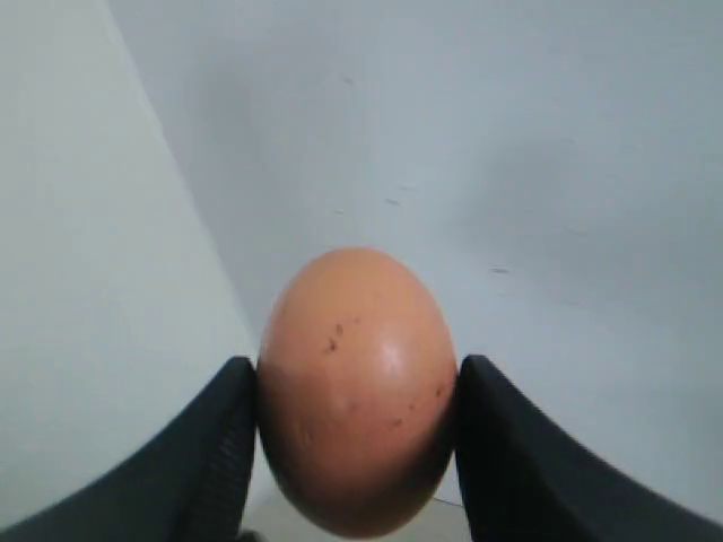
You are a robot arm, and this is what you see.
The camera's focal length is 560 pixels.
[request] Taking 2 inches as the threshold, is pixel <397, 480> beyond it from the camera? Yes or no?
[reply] Yes.
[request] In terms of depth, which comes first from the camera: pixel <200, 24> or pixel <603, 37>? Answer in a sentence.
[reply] That's pixel <603, 37>.
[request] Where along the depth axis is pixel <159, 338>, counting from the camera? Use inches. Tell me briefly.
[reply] Estimated at 31.0 inches.
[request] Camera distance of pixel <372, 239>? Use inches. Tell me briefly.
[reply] About 26.0 inches from the camera.
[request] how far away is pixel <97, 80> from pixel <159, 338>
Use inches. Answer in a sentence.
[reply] The distance is about 13.9 inches.
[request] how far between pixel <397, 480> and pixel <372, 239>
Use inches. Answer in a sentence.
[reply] My estimate is 22.2 inches.
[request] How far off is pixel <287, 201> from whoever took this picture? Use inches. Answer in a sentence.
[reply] The camera is 28.3 inches from pixel <287, 201>.
